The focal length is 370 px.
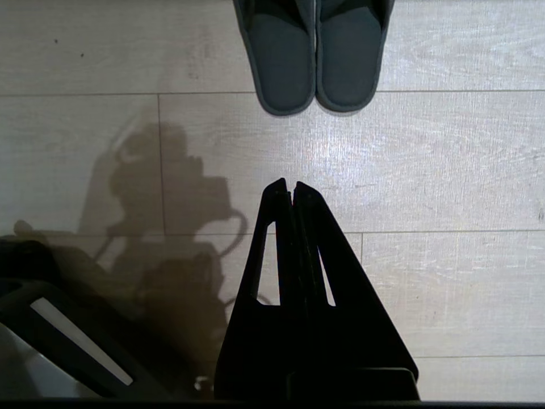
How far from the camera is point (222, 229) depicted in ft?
1.757

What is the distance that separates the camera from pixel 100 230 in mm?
531

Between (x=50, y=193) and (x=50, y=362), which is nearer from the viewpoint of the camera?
(x=50, y=362)

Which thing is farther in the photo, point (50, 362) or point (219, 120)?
point (219, 120)

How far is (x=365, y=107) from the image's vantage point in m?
0.516

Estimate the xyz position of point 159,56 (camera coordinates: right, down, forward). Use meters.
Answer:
(-0.155, -0.203, 0.497)

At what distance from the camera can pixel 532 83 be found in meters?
0.518

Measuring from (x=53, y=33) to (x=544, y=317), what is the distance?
830 millimetres

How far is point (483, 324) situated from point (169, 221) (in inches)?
19.85

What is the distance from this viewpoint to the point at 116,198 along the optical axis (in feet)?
1.721

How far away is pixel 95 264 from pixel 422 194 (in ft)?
1.616

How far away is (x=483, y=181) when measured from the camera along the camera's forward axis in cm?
53.7

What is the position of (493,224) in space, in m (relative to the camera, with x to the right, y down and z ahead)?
(0.326, 0.029, 0.547)

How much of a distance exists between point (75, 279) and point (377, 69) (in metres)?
0.527

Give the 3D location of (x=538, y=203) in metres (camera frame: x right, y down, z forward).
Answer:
(0.390, -0.001, 0.544)

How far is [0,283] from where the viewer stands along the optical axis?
0.344 meters

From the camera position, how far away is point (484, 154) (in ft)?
1.741

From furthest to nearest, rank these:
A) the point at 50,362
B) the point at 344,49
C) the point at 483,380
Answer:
the point at 483,380, the point at 344,49, the point at 50,362

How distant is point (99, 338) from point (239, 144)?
0.299 meters

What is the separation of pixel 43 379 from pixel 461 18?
630mm

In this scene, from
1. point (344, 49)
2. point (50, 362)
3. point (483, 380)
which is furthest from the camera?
point (483, 380)

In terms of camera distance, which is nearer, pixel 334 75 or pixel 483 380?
pixel 334 75

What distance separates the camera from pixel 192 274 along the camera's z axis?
0.545m
